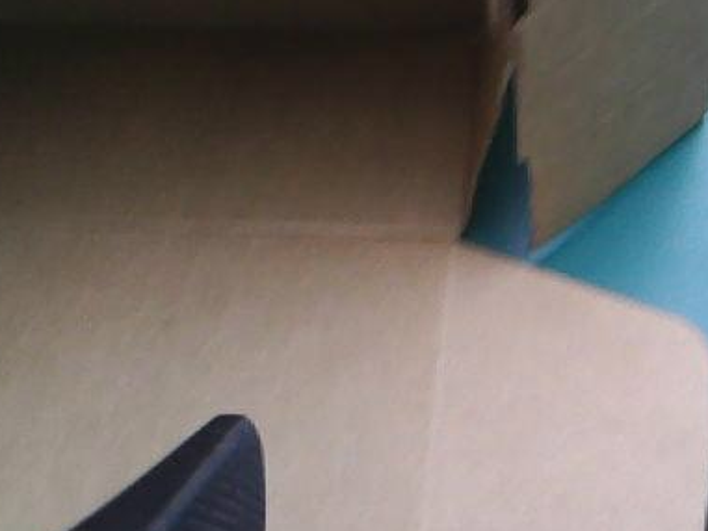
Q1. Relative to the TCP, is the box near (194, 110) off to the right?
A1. No

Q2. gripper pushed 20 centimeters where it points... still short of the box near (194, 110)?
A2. Yes

